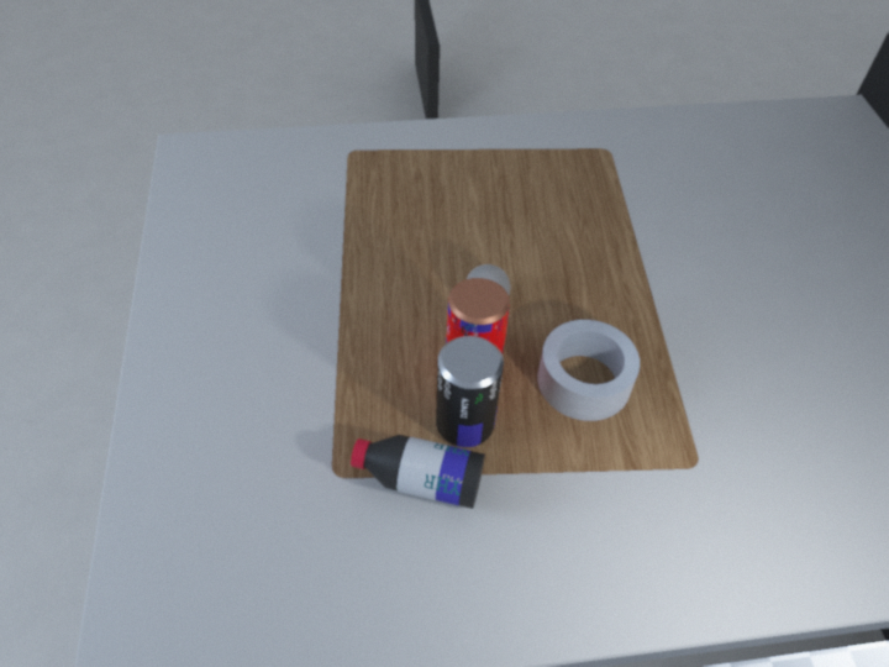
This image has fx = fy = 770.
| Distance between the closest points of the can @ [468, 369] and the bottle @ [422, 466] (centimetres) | 2.0 |
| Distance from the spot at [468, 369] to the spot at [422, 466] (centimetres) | 10.7 |
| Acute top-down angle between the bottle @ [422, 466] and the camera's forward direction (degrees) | 78 |
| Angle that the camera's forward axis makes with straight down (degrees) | 39 |
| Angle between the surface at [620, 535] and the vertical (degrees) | 90 |
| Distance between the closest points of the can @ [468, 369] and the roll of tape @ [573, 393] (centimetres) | 6.6 |
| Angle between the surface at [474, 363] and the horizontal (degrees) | 0 |
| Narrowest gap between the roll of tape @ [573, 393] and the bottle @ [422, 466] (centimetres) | 11.7 |
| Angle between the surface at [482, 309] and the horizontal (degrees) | 0 |
